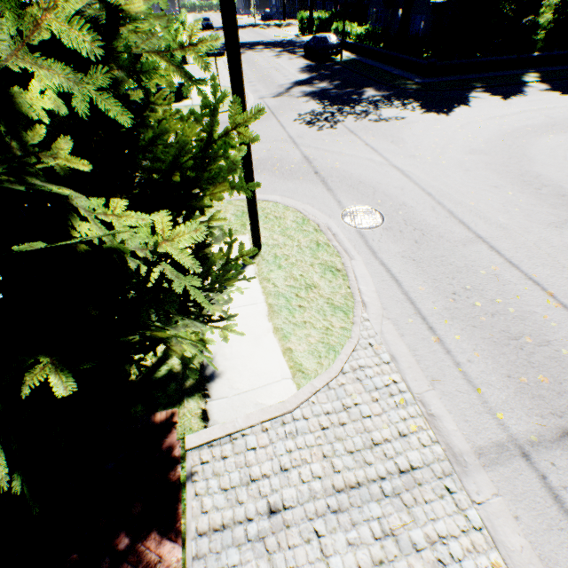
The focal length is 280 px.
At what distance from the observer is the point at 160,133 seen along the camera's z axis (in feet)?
7.47

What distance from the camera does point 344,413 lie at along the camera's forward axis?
13.5 ft

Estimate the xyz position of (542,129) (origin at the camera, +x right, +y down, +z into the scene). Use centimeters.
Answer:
(1085, -650, 1191)

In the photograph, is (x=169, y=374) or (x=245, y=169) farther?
(x=245, y=169)

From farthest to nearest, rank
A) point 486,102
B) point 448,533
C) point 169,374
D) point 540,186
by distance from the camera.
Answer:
point 486,102 → point 540,186 → point 169,374 → point 448,533

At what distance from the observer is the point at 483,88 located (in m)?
16.9

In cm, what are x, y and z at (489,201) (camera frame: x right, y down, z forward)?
(582, -233, 805)

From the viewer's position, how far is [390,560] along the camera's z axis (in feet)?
9.96

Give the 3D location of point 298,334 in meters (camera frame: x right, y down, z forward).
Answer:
(0.26, 0.89, 5.02)

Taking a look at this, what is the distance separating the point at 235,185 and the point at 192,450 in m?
3.52

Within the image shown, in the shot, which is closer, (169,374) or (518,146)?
(169,374)

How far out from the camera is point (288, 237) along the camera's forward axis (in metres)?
7.02

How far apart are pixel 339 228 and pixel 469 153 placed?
703 cm

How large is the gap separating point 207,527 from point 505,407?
4.31 m

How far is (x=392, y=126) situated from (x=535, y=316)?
1069 centimetres

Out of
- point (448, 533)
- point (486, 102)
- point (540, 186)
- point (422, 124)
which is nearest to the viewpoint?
point (448, 533)

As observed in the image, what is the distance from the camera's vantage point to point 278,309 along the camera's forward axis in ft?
17.8

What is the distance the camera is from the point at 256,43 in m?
35.9

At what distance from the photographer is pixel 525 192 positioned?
8.38 meters

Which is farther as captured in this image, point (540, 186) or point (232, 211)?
point (540, 186)

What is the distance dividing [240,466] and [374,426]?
1893mm

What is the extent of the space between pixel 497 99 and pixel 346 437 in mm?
19508

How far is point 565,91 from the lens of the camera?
15836 millimetres
